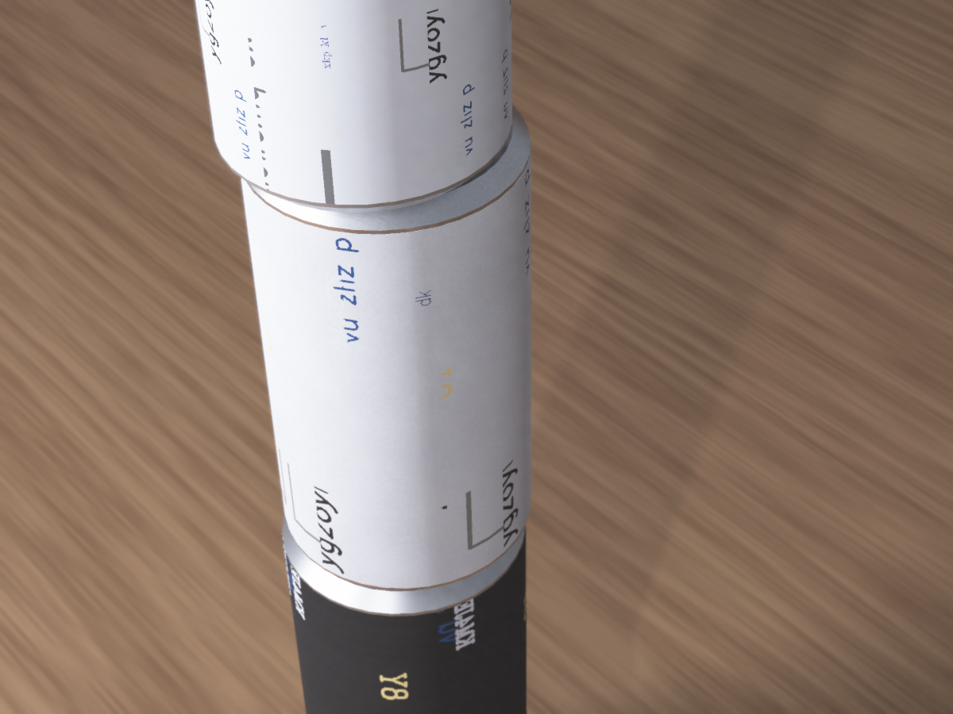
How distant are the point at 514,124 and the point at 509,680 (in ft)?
0.568

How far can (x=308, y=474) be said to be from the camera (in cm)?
43.6

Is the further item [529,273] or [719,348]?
[719,348]

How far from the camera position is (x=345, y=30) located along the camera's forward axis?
342 mm

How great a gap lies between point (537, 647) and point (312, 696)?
7.87 inches

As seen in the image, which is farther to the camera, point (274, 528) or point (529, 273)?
point (274, 528)

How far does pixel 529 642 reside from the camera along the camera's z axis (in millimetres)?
691

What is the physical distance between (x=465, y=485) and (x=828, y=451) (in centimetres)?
37.0

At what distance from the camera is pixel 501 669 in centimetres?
49.0

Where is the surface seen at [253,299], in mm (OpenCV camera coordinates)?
(-108, -28, 857)

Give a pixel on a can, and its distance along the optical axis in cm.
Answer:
(402,374), 40.4 cm

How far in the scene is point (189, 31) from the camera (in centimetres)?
105.1

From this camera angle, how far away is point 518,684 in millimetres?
506

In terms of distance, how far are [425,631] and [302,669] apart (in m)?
0.057

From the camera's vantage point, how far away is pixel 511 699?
504 mm

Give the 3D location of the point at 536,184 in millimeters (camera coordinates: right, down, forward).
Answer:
(31, -90, 925)

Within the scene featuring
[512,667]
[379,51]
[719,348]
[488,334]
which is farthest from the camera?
[719,348]

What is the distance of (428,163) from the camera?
367 mm
